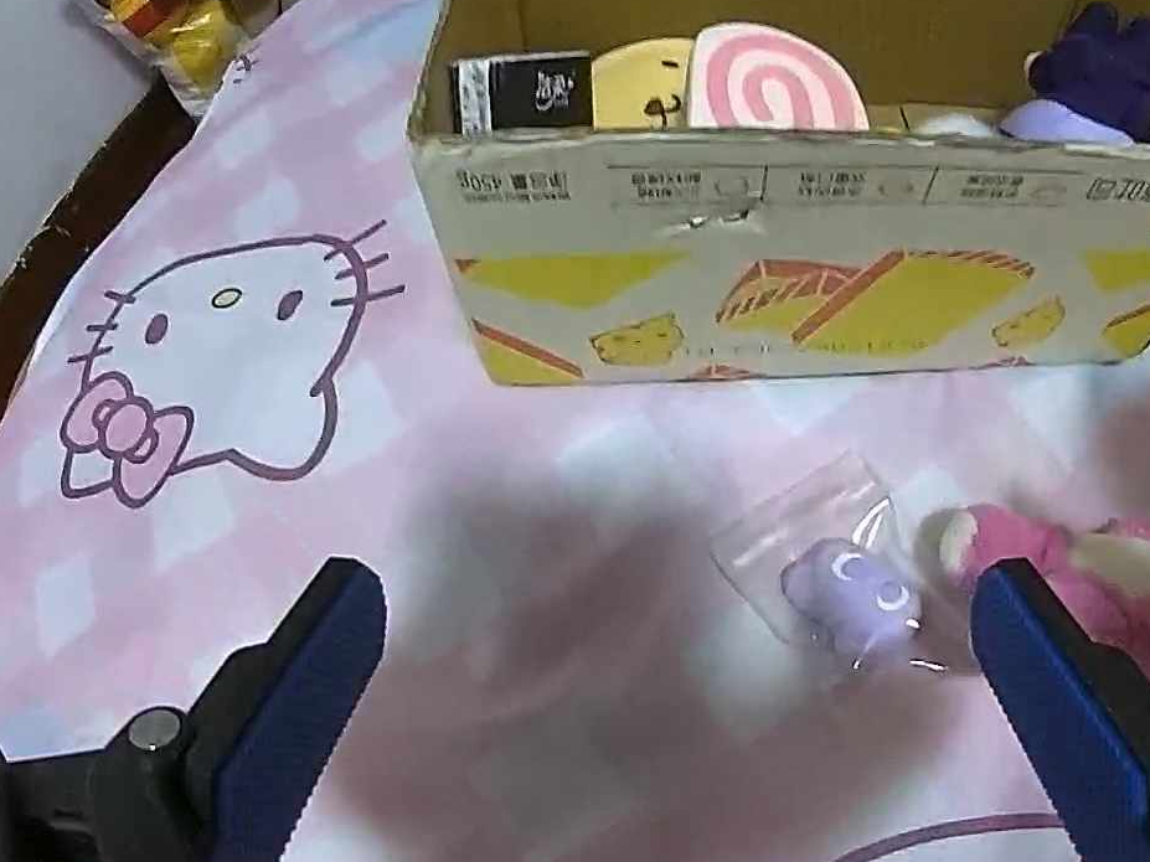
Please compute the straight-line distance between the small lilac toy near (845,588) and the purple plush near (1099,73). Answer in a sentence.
I'd say 190 millimeters.
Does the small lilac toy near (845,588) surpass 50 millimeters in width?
No.
